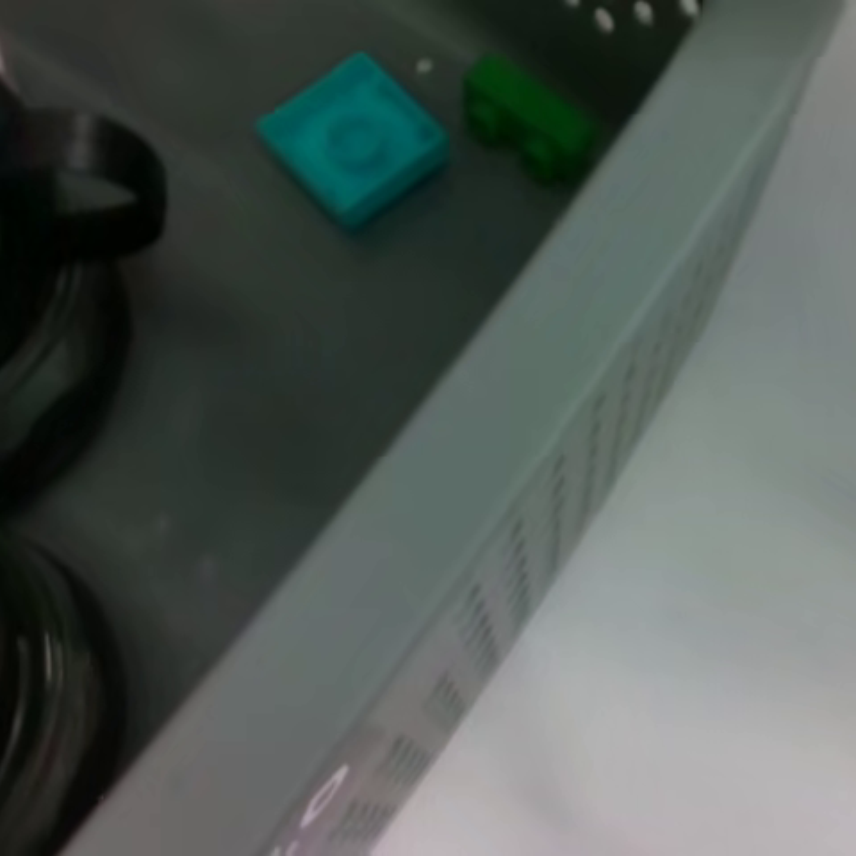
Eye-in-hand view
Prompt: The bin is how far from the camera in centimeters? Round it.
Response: 9

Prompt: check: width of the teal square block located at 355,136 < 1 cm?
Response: no

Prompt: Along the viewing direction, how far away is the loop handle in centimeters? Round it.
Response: 17

